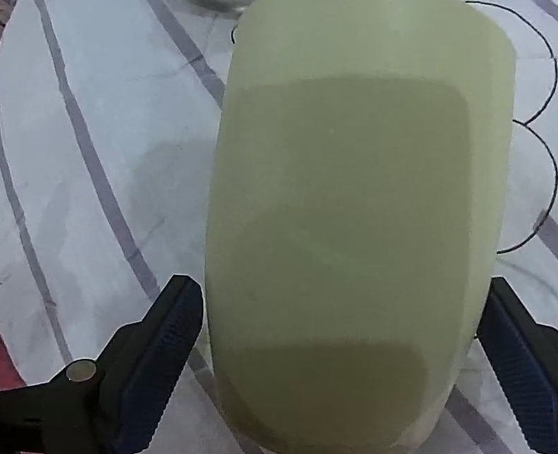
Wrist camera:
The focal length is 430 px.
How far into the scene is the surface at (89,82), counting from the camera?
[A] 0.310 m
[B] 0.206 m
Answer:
B
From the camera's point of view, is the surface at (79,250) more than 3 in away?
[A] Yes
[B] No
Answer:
A
